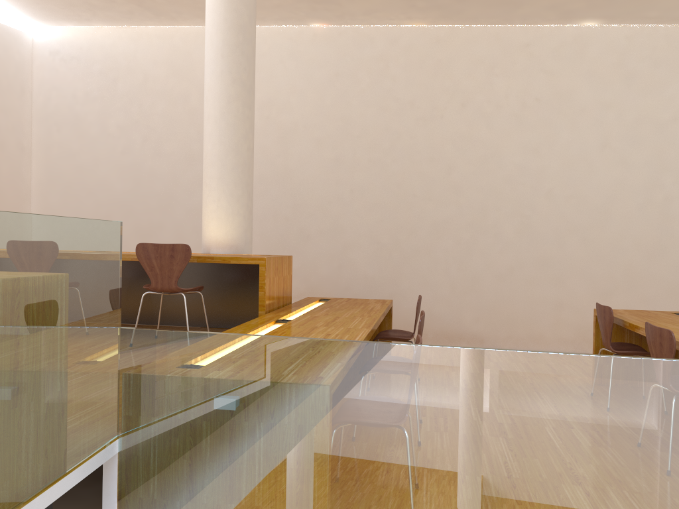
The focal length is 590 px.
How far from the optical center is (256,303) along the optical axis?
15.6 ft

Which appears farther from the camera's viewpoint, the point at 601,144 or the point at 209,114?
the point at 601,144

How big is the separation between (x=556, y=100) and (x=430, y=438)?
5181mm

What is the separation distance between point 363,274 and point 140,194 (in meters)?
2.77

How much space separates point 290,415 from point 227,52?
3.72 metres

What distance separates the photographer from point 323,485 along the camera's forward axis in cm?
192

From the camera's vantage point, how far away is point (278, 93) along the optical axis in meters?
6.56

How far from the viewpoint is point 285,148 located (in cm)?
656

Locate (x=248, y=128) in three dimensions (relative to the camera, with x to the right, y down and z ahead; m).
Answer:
(-0.77, -1.06, 4.95)

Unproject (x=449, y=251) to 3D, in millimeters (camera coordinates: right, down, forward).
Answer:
(1174, -32, 6293)

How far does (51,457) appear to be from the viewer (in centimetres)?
168

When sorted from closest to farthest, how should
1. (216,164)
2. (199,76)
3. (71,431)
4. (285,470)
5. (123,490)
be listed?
(71,431), (285,470), (123,490), (216,164), (199,76)

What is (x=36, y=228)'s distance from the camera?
1.58 metres

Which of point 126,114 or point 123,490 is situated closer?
point 123,490

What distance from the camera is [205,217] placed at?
4924mm

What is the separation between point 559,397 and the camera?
174cm

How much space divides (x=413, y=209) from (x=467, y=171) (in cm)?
70

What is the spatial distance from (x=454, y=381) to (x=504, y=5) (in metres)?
4.98

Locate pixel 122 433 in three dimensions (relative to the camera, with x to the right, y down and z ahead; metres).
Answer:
(-0.77, 0.64, 2.09)

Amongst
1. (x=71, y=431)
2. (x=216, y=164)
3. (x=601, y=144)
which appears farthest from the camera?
(x=601, y=144)

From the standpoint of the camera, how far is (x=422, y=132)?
6320 mm

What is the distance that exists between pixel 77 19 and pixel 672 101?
6493 millimetres

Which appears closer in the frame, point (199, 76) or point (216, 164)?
point (216, 164)
